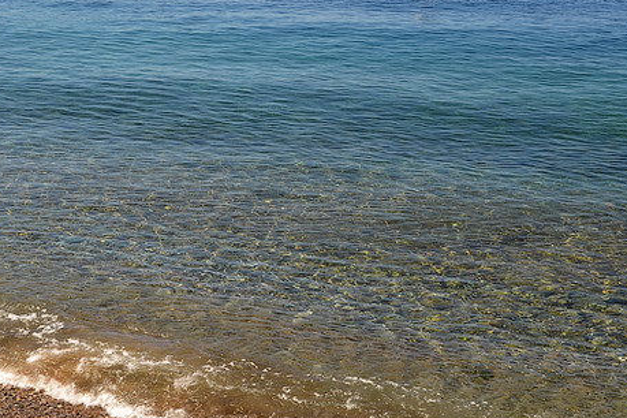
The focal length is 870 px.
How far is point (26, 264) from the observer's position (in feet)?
53.6

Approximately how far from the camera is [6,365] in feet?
42.7

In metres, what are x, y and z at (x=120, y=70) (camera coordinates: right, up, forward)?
(-7.11, 5.12, 31.51)

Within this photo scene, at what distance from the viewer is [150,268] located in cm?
1637

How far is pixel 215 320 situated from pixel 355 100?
14.6 metres

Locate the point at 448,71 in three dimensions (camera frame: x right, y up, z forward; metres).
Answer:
(4.82, 4.94, 31.61)

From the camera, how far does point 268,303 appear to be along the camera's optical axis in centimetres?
1519

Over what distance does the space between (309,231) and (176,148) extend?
6.48m

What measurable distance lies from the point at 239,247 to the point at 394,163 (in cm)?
642

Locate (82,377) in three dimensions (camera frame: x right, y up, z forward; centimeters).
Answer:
(-340, -249, 1274)

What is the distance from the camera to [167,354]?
13.5 m

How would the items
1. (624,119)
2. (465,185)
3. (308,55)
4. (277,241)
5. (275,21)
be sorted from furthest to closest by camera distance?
(275,21) > (308,55) > (624,119) > (465,185) > (277,241)

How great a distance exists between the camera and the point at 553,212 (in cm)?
1936

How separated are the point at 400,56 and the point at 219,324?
21.5 metres

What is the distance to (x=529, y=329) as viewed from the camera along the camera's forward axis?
14696 mm

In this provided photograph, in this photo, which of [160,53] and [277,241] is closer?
[277,241]

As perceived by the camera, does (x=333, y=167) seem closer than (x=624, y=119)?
Yes

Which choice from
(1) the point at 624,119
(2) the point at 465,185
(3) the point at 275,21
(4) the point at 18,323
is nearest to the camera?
(4) the point at 18,323

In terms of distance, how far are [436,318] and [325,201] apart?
5.53 m

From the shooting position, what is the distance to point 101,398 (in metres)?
12.3

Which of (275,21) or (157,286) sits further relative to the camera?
(275,21)

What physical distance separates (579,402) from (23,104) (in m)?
20.1

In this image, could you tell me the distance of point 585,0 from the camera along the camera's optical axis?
4486cm
